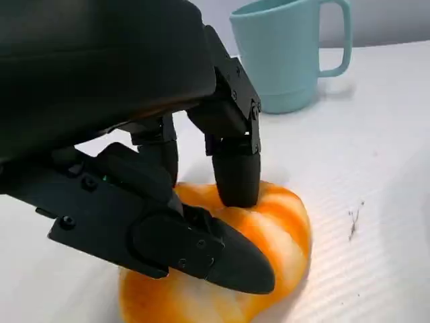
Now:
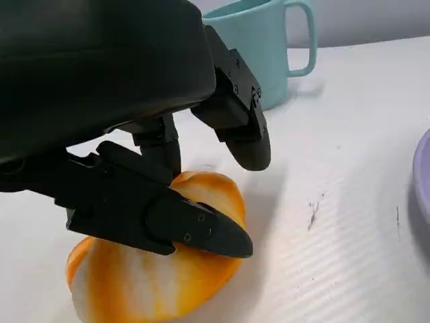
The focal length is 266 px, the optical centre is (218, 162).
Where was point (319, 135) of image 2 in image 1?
[353, 139]
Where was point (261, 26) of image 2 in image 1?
[293, 23]
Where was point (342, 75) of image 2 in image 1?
[374, 76]
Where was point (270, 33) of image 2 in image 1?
[303, 30]
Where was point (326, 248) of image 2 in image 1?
[372, 262]
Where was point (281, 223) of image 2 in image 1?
[318, 232]
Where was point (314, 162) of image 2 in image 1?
[350, 167]
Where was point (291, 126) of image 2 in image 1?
[322, 129]
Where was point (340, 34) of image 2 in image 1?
[369, 34]
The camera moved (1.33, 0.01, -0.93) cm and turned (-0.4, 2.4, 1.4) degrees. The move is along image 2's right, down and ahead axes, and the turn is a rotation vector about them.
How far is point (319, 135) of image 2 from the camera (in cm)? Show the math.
In image 1: (353, 139)
Lens distortion: small
Corrected for the turn = (353, 139) rotated by (0.4, -2.4, -1.4) degrees = (339, 135)
Parallax in x = 339 − 319 = 20 px
Pixels from centre = 339 − 218 = 121 px
Depth = (focal length × move right − pixels from centre × move ahead) / parallax = (266 × 1.33 − 121 × (-0.93)) / 20 = (353.78 − (-112.53)) / 20 = 466.31 / 20 = 23.3 cm
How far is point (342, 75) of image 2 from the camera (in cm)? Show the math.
In image 1: (374, 76)
Lens distortion: small
Corrected for the turn = (374, 76) rotated by (0.4, -2.4, -1.4) degrees = (358, 72)
Parallax in x = 358 − 342 = 16 px
Pixels from centre = 358 − 218 = 140 px
Depth = (focal length × move right − pixels from centre × move ahead) / parallax = (266 × 1.33 − 140 × (-0.93)) / 16 = (353.78 − (-130.2)) / 16 = 483.98 / 16 = 30.2 cm
